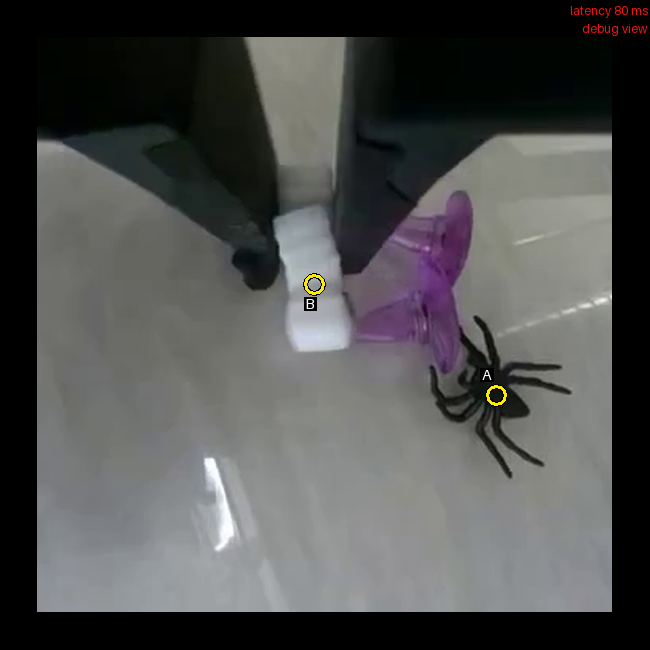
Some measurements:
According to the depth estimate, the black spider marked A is 91mm from the camera.
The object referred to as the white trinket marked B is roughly 25mm long.
